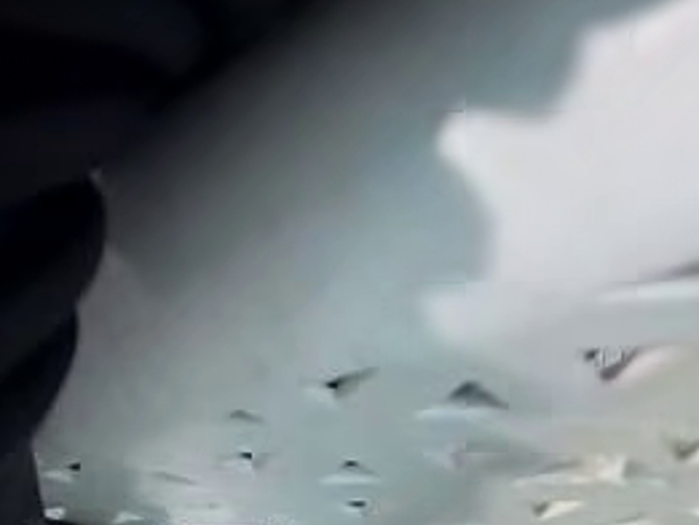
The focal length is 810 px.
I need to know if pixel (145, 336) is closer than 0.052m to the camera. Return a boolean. false
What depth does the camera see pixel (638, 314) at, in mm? 64
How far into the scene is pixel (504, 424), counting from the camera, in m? 0.078
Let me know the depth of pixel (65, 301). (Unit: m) 0.063
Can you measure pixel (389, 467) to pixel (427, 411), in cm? 1.4
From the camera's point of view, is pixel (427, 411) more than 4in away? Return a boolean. false
